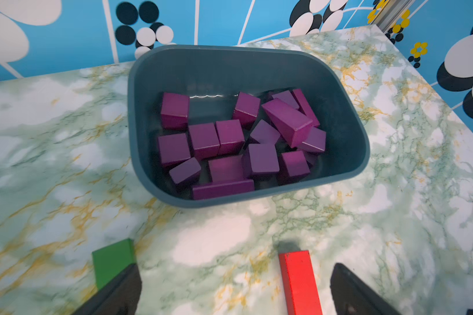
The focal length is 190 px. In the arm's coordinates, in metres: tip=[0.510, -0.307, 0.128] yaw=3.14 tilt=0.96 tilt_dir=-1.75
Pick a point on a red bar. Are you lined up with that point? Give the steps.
Red bar: at (301, 291)
Where the gripper would land if lowered vertically: (204, 271)
Offset right in the picture ≈ 0.094 m
Offset up in the picture ≈ -0.018 m
Picture right, in the arm's axes = (cos(yaw), sin(yaw)) = (cos(3.14), sin(3.14)) = (-1.000, 0.002)
Picture up, in the arm's axes = (-sin(yaw), cos(yaw)) = (-0.002, -1.000)
Move = offset right × picture right + offset up × picture up = 0.094 × (-1.000, 0.002) + (-0.018) × (-0.002, -1.000) = (-0.094, 0.018) m
New position = tip + move = (0.510, -0.307) + (-0.094, 0.018) = (0.416, -0.289) m
Length of the move = √((-0.094)² + 0.018²) = 0.096 m
Lined up (within 0.02 m)? 0.096 ≥ 0.02, so no
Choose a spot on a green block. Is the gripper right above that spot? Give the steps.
Green block: at (112, 262)
Where the gripper would land if lowered vertically: (204, 271)
Offset right in the picture ≈ -0.080 m
Offset up in the picture ≈ 0.007 m
Picture right, in the arm's axes = (cos(yaw), sin(yaw)) = (cos(3.14), sin(3.14)) = (-1.000, 0.002)
Picture up, in the arm's axes = (-sin(yaw), cos(yaw)) = (-0.002, -1.000)
Move = offset right × picture right + offset up × picture up = -0.080 × (-1.000, 0.002) + 0.007 × (-0.002, -1.000) = (0.080, -0.007) m
New position = tip + move = (0.510, -0.307) + (0.080, -0.007) = (0.590, -0.314) m
Length of the move = √(0.080² + (-0.007)²) = 0.080 m
Lined up (within 0.02 m)? 0.080 ≥ 0.02, so no
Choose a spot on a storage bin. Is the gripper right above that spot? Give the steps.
Storage bin: at (329, 100)
Where the gripper would land if lowered vertically: (204, 271)
Offset right in the picture ≈ 0.150 m
Offset up in the picture ≈ 0.189 m
Picture right, in the arm's axes = (cos(yaw), sin(yaw)) = (cos(3.14), sin(3.14)) = (-1.000, 0.002)
Picture up, in the arm's axes = (-sin(yaw), cos(yaw)) = (-0.002, -1.000)
Move = offset right × picture right + offset up × picture up = 0.150 × (-1.000, 0.002) + 0.189 × (-0.002, -1.000) = (-0.150, -0.189) m
New position = tip + move = (0.510, -0.307) + (-0.150, -0.189) = (0.360, -0.496) m
Length of the move = √((-0.150)² + (-0.189)²) = 0.241 m
Lined up (within 0.02 m)? 0.241 ≥ 0.02, so no
